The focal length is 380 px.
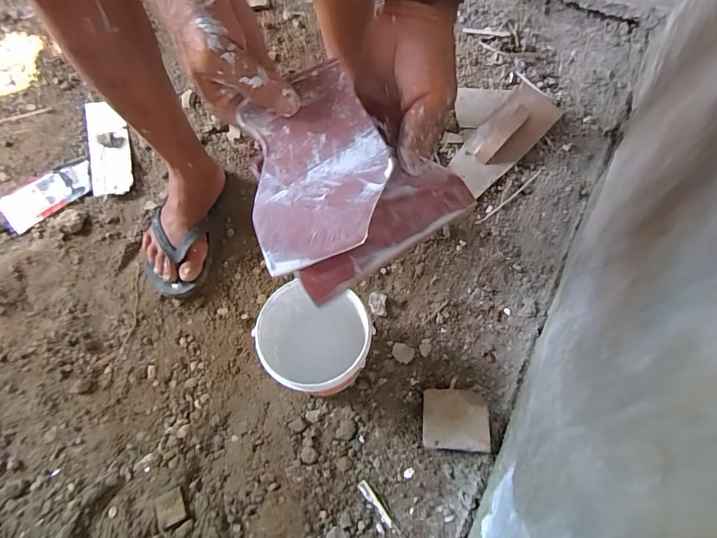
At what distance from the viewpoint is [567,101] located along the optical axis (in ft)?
2.855

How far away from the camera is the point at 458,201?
13.38 inches

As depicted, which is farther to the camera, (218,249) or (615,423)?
(218,249)

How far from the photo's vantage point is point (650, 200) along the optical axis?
0.495 meters

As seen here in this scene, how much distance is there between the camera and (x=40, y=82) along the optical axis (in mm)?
831

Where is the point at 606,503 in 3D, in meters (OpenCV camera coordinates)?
(0.205, 0.194, 0.314)

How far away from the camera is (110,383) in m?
0.623

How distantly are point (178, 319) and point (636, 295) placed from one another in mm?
674

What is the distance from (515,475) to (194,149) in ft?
2.217

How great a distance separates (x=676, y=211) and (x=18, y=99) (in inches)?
46.89

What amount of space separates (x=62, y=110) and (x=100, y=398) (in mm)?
627

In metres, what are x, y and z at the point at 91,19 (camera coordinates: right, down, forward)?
(-0.288, -0.269, 0.413)

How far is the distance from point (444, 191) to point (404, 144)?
0.055m

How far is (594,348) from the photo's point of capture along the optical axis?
0.456 metres

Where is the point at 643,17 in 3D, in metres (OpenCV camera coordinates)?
(0.641, -0.567, 0.864)

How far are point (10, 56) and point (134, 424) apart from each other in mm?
874

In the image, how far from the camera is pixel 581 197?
0.754 metres

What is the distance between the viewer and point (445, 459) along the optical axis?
597 mm

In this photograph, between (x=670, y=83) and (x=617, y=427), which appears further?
(x=670, y=83)

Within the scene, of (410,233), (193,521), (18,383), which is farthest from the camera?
(18,383)

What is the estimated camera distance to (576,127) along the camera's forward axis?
84.0cm

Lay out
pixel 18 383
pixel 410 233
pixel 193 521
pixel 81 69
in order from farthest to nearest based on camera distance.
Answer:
pixel 18 383
pixel 193 521
pixel 81 69
pixel 410 233

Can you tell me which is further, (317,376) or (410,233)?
(317,376)
